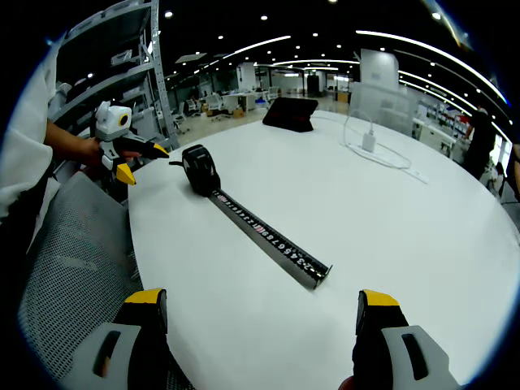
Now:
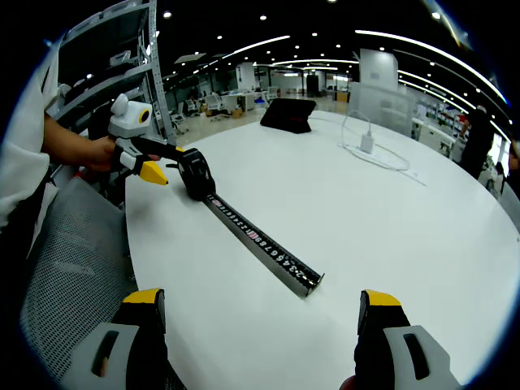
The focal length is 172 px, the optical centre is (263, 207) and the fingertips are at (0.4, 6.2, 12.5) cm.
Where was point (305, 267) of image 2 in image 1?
[312, 259]
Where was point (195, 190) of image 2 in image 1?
[200, 186]
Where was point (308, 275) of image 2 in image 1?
[316, 267]
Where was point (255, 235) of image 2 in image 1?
[262, 229]
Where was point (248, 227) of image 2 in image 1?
[254, 222]
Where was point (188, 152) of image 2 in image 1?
[193, 148]
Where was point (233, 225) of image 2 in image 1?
[239, 220]
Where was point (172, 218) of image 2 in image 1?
[176, 213]
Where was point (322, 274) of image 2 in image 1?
[330, 266]
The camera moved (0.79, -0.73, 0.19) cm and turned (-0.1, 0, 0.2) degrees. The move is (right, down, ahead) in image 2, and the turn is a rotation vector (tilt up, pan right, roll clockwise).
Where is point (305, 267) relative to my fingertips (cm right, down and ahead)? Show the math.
Same point in image 1: (312, 259)
Lens distortion: small
Without the rotation = (312, 259) rotated by (0.1, 0, -0.2) degrees = (312, 259)
Disparity in y = 259 − 267 = -8 px, too small to triangulate
Depth ≈ 16.8 cm
Right of the camera ≈ 4.4 cm
Down from the camera ≈ 6.2 cm
From the fingertips = (right, down, depth) − fingertips = (4.4, 6.2, 16.8) − (0.4, 6.2, 12.5) = (4.0, 0.0, 4.3) cm
Would the fingertips close on that exact spot? no
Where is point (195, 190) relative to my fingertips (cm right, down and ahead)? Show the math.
Same point in image 1: (200, 186)
Lens distortion: small
Without the rotation = (200, 186) rotated by (0.1, 0, -0.2) degrees = (200, 186)
Disparity in x = 200 − 195 = 5 px, too small to triangulate
Depth ≈ 28.6 cm
Right of the camera ≈ -11.9 cm
Down from the camera ≈ -2.9 cm
From the fingertips = (right, down, depth) − fingertips = (-11.9, -2.9, 28.6) − (0.4, 6.2, 12.5) = (-12.3, -9.1, 16.1) cm
Would the fingertips close on that exact spot? no
